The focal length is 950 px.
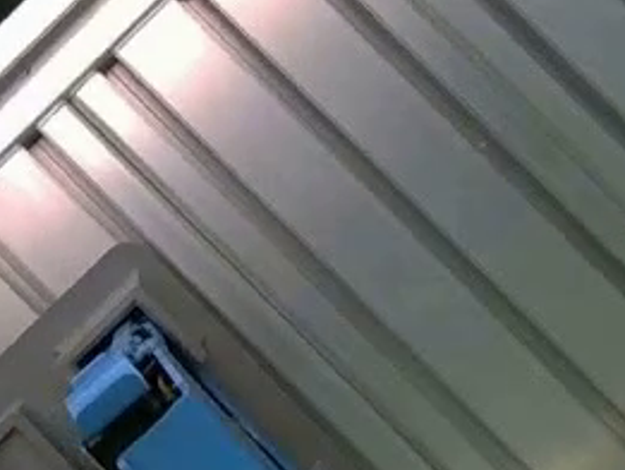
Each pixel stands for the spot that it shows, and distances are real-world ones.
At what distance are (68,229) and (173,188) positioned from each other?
0.136 ft

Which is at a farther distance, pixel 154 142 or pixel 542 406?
pixel 542 406

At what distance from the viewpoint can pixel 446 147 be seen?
36.3 centimetres

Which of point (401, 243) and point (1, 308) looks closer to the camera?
point (1, 308)

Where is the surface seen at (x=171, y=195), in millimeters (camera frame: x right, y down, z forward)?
(-52, -15, 346)

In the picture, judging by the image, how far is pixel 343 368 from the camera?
1.171ft

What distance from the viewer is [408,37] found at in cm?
36.0

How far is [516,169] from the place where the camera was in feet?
1.206

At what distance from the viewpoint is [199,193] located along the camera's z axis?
1.142 feet

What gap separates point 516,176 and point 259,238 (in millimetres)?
98

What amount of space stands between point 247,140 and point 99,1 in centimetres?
7.6

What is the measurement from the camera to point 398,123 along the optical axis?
36.0 centimetres

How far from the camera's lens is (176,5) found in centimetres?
34.6

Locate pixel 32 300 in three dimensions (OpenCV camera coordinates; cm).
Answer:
(-10.2, 2.4, 33.7)

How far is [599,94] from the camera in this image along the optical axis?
14.67 inches

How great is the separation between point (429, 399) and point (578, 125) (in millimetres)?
115

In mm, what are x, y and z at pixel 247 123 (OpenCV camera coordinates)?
(-24, -41, 351)

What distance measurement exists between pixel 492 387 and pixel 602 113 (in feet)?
0.358

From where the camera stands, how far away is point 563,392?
0.371m

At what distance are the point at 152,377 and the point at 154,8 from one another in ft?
0.609

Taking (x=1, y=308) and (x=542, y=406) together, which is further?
(x=542, y=406)
